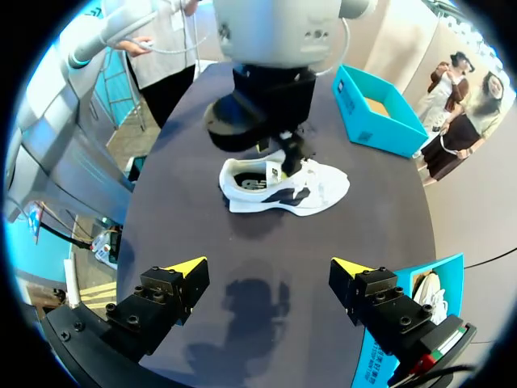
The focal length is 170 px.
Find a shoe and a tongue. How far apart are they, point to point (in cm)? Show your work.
Shoe: pixel (279, 191), depth ≈ 31.6 cm
Tongue: pixel (273, 169), depth ≈ 31.0 cm
Gap in the image plane ≈ 4.3 cm
Depth gap = 31.6 − 31.0 = 0.6 cm
Distance = √(gap in the image plane² + depth gap²) = √(4.3² + 0.6²) = 4.3 cm
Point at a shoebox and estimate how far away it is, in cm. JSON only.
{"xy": [380, 119], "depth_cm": 37.8}
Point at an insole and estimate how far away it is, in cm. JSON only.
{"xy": [250, 181], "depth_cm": 36.2}
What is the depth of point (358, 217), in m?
0.389
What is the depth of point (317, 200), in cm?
35.5
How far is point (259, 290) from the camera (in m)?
0.313
